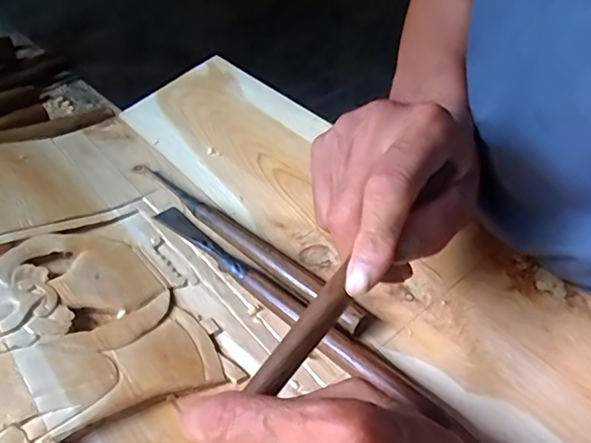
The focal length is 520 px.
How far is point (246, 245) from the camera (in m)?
0.370
